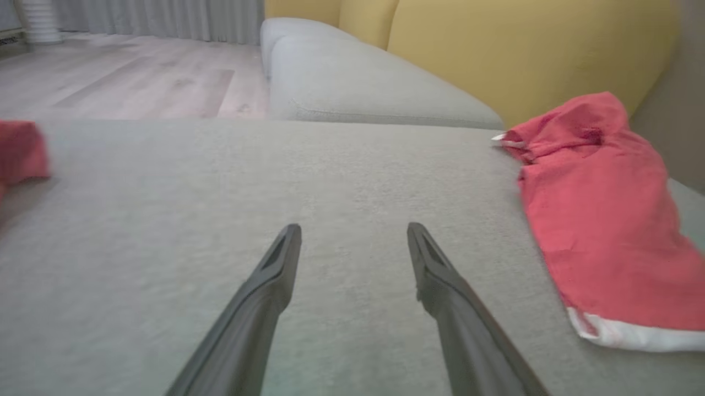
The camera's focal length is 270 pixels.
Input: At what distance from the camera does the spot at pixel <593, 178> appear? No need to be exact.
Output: Approximately 0.22 m.
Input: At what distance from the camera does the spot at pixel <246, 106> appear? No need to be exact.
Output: Approximately 1.43 m.
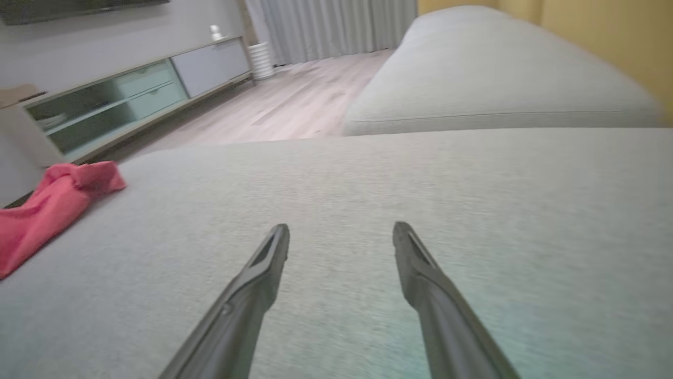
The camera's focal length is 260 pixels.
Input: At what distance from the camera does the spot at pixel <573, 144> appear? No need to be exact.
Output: Approximately 0.24 m.
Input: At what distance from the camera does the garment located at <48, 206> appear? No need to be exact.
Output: Approximately 0.30 m.
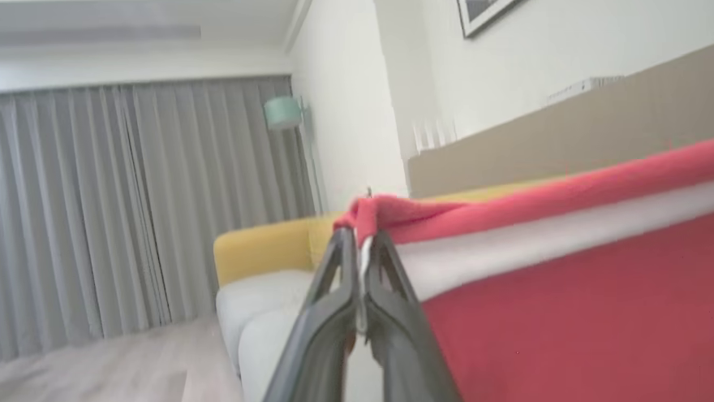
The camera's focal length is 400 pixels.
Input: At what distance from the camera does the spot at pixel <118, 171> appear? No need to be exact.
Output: Approximately 3.30 m.
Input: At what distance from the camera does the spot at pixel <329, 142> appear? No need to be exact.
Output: Approximately 3.06 m.
